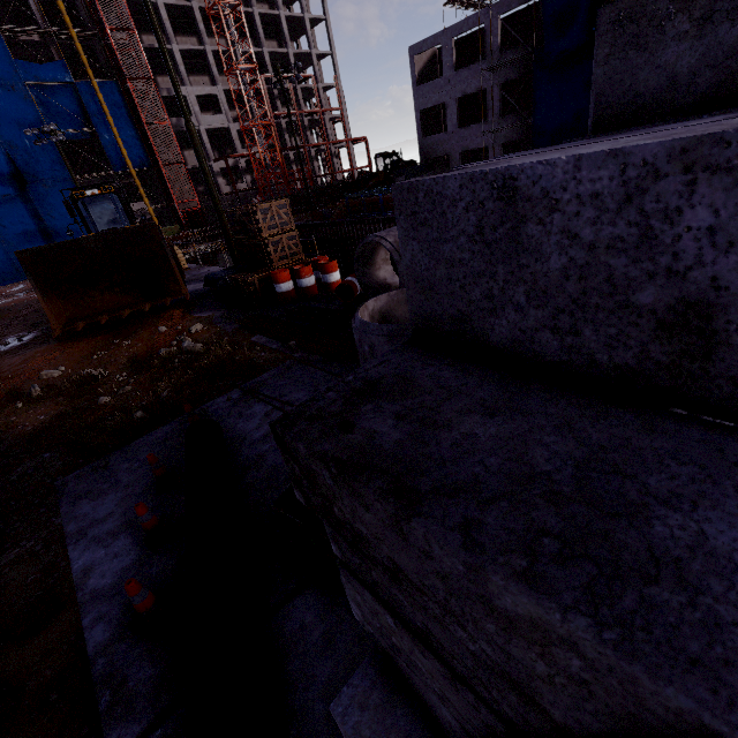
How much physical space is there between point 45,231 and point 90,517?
4721 cm

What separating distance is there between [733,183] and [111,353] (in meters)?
11.7

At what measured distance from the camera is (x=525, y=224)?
85 centimetres

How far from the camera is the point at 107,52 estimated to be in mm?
38625

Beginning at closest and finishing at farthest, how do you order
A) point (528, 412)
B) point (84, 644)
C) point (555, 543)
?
point (555, 543), point (528, 412), point (84, 644)

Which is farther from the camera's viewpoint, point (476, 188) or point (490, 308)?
point (490, 308)

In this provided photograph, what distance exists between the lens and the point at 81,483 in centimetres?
499

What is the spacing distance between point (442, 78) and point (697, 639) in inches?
1581

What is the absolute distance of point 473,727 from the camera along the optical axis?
101 cm

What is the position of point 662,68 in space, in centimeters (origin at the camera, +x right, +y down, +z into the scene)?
(133, -136, 167)

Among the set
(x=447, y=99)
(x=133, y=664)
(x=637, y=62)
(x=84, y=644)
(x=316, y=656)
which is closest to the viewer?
(x=637, y=62)

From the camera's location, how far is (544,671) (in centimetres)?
57

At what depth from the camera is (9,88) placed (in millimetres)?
33750

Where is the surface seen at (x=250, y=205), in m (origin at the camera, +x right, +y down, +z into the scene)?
(-3.48, -4.80, 10.85)

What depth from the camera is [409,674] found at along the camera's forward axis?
4.30 ft

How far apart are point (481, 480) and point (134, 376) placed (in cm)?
920

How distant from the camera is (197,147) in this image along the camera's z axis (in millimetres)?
14031

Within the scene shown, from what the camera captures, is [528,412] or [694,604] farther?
[528,412]

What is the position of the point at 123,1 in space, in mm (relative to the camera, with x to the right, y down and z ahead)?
(-24384, -36547, 36719)

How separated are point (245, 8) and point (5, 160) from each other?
3416cm

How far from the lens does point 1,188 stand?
3456cm

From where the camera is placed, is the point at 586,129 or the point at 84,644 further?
the point at 586,129

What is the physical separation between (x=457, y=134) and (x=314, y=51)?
120 feet
